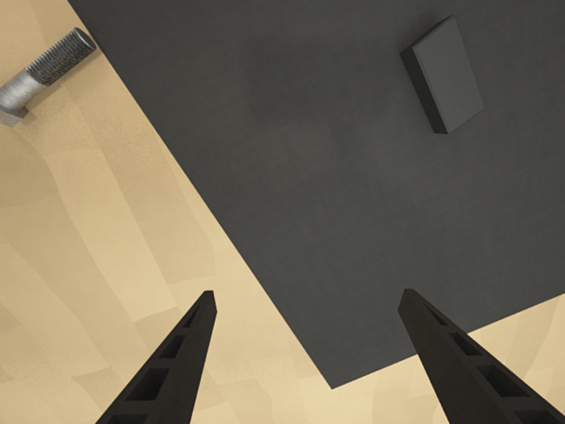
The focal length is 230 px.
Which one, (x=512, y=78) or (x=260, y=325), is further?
(x=260, y=325)

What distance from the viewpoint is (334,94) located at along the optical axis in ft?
0.441

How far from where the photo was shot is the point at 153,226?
0.507 ft

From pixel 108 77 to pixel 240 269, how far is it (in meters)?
0.141

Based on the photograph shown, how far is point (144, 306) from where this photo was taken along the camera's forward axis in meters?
0.179

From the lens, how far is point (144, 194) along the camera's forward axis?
0.146 meters

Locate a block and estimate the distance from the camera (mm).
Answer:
(443, 76), 124 mm

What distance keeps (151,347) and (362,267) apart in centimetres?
19.1

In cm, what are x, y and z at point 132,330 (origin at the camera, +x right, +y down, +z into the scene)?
(-12.3, 9.6, 18.6)

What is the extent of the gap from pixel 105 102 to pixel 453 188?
23.0 cm

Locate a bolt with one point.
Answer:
(42, 74)

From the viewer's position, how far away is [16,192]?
0.137m

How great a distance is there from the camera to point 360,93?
13.6 centimetres

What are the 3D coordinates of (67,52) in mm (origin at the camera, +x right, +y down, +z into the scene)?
(-99, -74, 105)

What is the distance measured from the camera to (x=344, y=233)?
0.171 metres

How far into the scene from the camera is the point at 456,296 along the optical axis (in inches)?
8.23

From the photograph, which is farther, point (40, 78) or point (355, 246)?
point (355, 246)

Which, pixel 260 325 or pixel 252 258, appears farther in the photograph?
pixel 260 325

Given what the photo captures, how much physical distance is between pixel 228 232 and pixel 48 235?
0.116 meters
